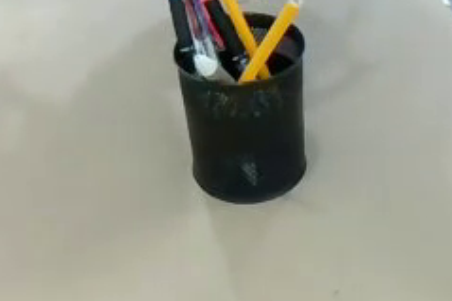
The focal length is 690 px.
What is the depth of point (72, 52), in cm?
58.0
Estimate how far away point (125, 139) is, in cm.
49.5
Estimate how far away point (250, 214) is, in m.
0.445
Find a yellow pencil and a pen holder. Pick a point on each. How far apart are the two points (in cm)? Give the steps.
Yellow pencil: pixel (288, 14), depth ≈ 39.5 cm
Pen holder: pixel (246, 127), depth ≈ 40.6 cm
Offset in the image plane ≈ 7.1 cm
Depth offset = 40.6 - 39.5 = 1.1 cm
Straight-line distance = √(offset in the image plane² + depth offset²) = √(7.1² + 1.1²) = 7.2 cm
